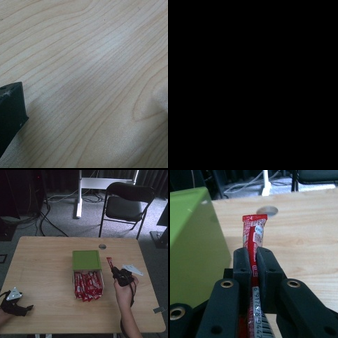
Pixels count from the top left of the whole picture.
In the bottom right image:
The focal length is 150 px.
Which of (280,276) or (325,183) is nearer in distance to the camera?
(280,276)

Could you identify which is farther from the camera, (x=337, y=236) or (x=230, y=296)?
(x=337, y=236)

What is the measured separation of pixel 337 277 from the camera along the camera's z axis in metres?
0.218

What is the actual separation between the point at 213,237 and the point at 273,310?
137mm

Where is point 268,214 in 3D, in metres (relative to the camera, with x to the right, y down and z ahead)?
(0.031, -0.089, 0.348)

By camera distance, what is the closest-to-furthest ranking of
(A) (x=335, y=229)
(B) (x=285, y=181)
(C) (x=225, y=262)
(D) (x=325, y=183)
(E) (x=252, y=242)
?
(E) (x=252, y=242), (C) (x=225, y=262), (A) (x=335, y=229), (D) (x=325, y=183), (B) (x=285, y=181)

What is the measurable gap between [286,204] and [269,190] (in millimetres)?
1421

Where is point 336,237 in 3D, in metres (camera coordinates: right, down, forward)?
(0.135, -0.027, 0.268)

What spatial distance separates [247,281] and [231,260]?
192mm

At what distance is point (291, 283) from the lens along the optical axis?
0.073 m

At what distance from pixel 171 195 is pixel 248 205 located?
23.6 cm

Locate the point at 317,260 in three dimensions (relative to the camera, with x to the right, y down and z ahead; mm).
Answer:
(95, 10, 242)

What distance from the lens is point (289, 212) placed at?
0.342 metres

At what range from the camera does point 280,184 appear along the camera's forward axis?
1710mm

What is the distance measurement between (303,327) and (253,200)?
1.292ft

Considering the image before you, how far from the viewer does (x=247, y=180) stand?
1.943 m

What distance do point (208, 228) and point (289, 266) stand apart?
135 mm

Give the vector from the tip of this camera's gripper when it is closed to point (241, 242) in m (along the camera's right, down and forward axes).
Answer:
(-0.020, -0.029, 0.184)

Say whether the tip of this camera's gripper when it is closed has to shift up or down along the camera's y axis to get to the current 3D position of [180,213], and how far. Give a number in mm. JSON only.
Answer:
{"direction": "up", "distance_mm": 47}

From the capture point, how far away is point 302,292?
0.217 ft

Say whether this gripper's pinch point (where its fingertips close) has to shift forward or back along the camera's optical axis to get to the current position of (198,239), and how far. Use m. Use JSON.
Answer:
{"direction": "forward", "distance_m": 0.039}

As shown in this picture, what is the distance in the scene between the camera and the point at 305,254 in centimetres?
25.3

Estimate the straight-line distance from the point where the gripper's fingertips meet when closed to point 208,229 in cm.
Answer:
9.0

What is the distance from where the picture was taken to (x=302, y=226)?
30.1cm

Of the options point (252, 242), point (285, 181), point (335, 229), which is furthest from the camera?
point (285, 181)

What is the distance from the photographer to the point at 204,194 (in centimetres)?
17.2
